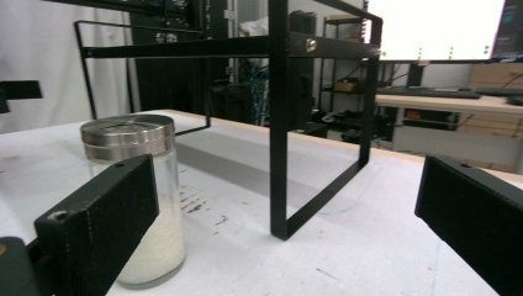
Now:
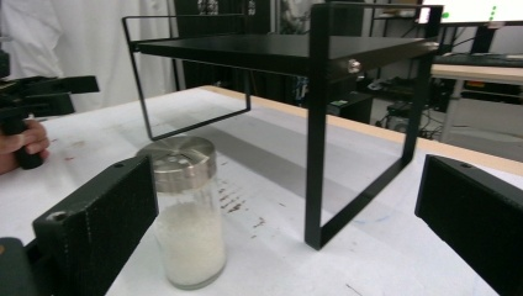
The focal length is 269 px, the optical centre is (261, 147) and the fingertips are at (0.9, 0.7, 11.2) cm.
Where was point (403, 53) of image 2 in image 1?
[353, 50]
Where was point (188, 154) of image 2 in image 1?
[143, 123]
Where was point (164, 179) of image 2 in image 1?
[115, 143]
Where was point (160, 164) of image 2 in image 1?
[112, 130]
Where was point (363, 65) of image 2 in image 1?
[319, 46]
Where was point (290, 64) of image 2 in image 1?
[250, 45]
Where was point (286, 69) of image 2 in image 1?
[246, 50]
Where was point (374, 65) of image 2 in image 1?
[328, 53]
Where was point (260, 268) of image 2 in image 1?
[225, 261]
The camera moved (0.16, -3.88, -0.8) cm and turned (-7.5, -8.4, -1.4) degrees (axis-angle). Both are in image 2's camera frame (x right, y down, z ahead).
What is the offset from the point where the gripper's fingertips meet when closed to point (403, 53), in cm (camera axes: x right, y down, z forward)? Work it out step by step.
In image 1: (353, 50)
Lens distortion: small
With the camera's turn undone = (353, 50) rotated by (7.5, 8.4, 1.4) degrees = (410, 3)
Disparity in y = 3 - 53 = -50 px
Pixels from centre = 3 - 147 = -144 px
Depth = (focal length * move down - pixels from centre * move ahead) / disparity = (269 * (-3.88) - (-144) * (-0.8)) / (-50) = (-1043.72 - 115.2) / (-50) = -1158.92 / (-50) = 23.2 cm
Right of the camera: about 12.4 cm
Down from the camera: about -8.2 cm
From the fingertips = (right, down, depth) - fingertips = (12.4, -8.2, 23.2) - (0.9, 0.7, 11.2) = (11.5, -8.9, 12.0) cm
Is that point where the fingertips would close? no
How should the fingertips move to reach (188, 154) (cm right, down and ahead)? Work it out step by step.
In image 1: (143, 123)
Lens distortion: small
With the camera's turn undone = (143, 123) rotated by (7.5, 8.4, 1.4) degrees = (187, 87)
Disparity in y = 87 - 154 = -67 px
Pixels from centre = 87 - 147 = -60 px
Depth = (focal length * move down - pixels from centre * move ahead) / disparity = (269 * (-3.88) - (-60) * (-0.8)) / (-67) = (-1043.72 - 48) / (-67) = -1091.72 / (-67) = 16.3 cm
Right of the camera = (x - centre x) * depth / focal length = (188 - 261) * 16.3 / 269 = -4.4 cm
Down from the camera = (y - centre y) * depth / focal length = (154 - 147) * 16.3 / 269 = 0.4 cm
From the fingertips = (right, down, depth) - fingertips = (-4.4, 0.4, 16.3) - (0.9, 0.7, 11.2) = (-5.3, -0.3, 5.1) cm
Is that point where the fingertips would close? no
